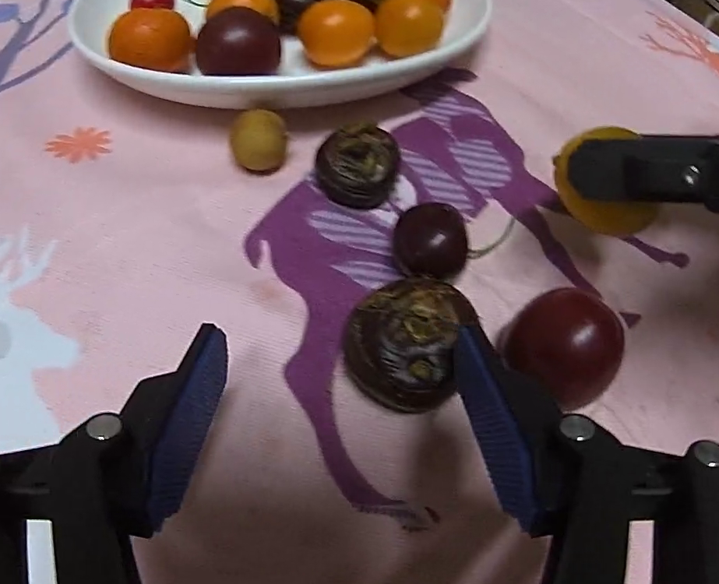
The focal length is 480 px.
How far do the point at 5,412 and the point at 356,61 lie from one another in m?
0.226

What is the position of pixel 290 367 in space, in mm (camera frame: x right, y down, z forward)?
(-22, 25, 151)

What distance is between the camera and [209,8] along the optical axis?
7.96 inches

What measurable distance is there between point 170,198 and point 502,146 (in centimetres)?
15.0

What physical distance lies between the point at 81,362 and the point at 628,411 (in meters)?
0.187

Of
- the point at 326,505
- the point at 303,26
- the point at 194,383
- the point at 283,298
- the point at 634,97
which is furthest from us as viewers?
the point at 634,97

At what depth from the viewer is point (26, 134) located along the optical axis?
0.190 meters

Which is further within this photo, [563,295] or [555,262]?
[555,262]

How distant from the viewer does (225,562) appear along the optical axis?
11.6cm

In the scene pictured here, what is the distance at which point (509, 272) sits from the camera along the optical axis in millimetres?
176

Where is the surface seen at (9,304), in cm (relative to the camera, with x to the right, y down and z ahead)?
(-13.1, 1.0, 14.7)

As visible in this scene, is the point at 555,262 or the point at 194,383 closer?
the point at 194,383

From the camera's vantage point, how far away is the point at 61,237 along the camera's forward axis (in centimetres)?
16.4

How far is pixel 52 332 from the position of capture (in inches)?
5.73

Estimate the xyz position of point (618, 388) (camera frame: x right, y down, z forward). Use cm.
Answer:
(9.1, 3.7, 15.1)

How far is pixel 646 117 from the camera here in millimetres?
234

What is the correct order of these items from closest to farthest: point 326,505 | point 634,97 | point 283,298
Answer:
1. point 326,505
2. point 283,298
3. point 634,97

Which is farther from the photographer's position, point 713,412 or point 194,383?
point 713,412

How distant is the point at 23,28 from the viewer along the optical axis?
0.808 ft

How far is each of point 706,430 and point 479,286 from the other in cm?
10.8

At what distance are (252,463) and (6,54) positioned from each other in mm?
305

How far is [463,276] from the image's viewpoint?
17.4cm

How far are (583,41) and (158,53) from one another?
27.3 centimetres
